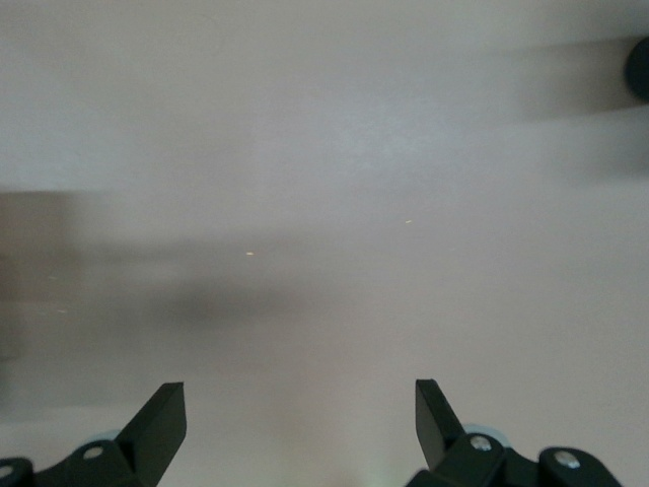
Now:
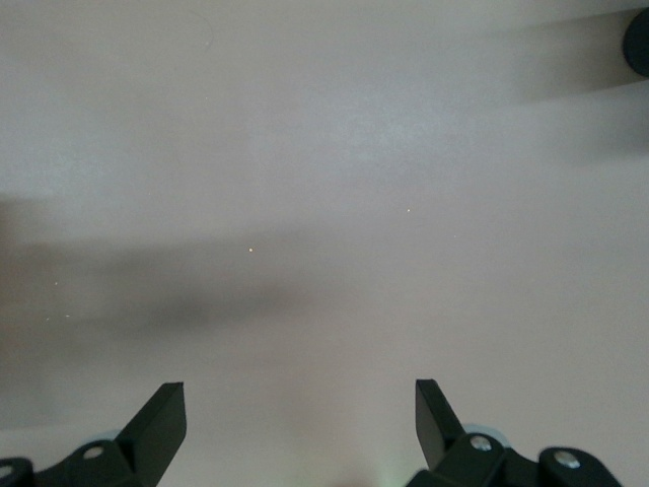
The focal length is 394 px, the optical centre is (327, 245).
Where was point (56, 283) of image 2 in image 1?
[52, 278]
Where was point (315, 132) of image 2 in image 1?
[320, 140]
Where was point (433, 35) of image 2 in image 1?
[440, 50]
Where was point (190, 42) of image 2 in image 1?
[200, 45]
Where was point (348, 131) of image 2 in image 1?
[352, 140]
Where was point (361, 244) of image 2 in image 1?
[360, 252]
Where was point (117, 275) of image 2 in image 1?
[114, 272]
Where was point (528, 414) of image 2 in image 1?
[519, 430]
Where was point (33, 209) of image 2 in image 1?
[34, 203]
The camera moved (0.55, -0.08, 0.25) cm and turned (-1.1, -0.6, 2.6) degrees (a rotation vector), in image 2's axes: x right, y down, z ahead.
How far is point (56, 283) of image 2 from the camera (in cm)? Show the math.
Match in image 1: (52, 278)
Lens distortion: small
With the camera's turn undone = (52, 278) rotated by (1.1, 0.6, -2.6) degrees = (60, 282)
Shift in x = 60 - 56 = 4 px, too small to triangulate
Depth by eye ≈ 61.4 cm
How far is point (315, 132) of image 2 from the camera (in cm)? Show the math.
Match in image 1: (320, 140)
Lens distortion: small
With the camera's turn undone = (320, 140) rotated by (1.1, 0.6, -2.6) degrees = (319, 132)
Shift in x = 319 - 315 = 4 px, too small to triangulate
Depth by eye ≈ 57.1 cm
